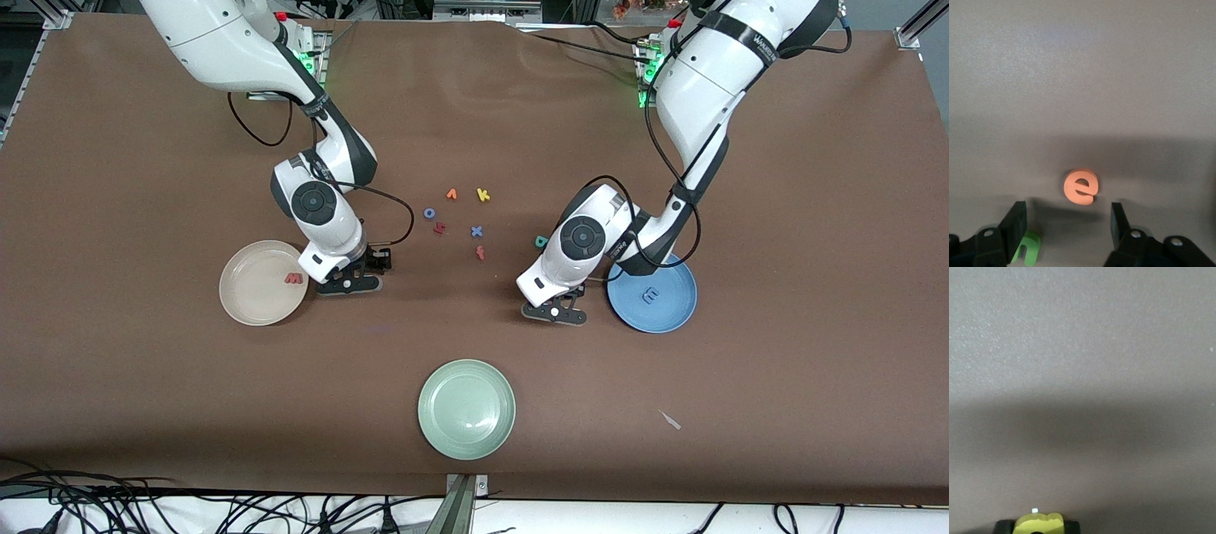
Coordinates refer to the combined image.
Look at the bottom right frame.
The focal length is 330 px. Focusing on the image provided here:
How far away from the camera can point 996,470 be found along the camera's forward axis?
151 mm

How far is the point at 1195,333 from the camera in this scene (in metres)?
0.159

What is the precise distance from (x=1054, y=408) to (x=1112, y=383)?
1.16 inches

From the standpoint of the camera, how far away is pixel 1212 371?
16.1cm

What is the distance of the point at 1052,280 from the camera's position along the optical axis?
0.150m

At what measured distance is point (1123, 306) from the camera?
0.506 ft

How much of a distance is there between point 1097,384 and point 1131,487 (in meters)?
0.053

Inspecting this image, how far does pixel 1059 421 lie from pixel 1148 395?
4.4 cm

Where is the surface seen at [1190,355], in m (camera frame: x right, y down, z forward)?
(0.051, -0.021, 0.160)

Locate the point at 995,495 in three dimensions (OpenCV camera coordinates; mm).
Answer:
(-42, 45, 151)

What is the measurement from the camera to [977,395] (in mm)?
148

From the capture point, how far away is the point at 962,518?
150mm

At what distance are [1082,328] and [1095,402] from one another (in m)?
0.035

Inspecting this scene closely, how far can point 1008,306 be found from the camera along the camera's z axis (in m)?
0.148

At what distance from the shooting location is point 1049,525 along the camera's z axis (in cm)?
14.5

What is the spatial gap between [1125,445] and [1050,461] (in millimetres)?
37

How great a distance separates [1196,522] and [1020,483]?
90 millimetres

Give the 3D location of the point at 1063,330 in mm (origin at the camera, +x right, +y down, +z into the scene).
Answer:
(-9, -32, 152)
